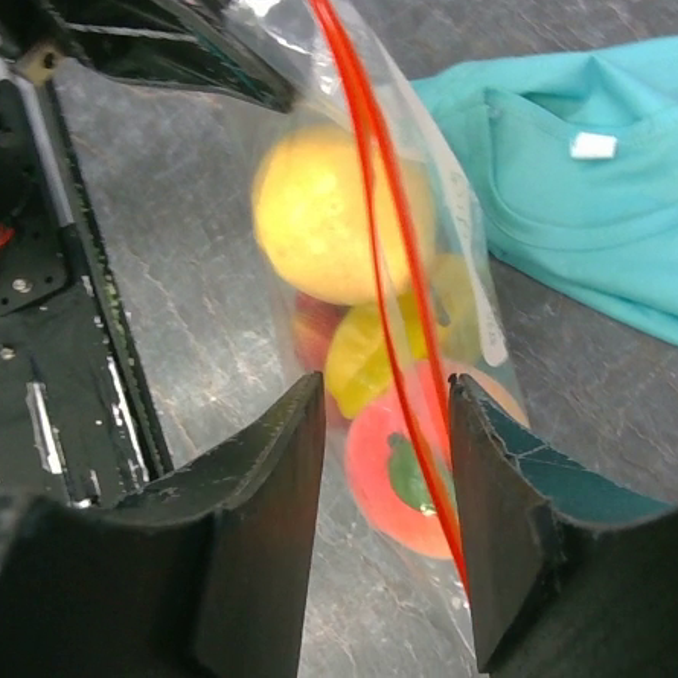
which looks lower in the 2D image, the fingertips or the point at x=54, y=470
the point at x=54, y=470

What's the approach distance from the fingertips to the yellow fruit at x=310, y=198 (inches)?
3.8 in

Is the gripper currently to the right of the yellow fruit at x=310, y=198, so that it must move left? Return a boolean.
true

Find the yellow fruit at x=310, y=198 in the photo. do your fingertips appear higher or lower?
lower

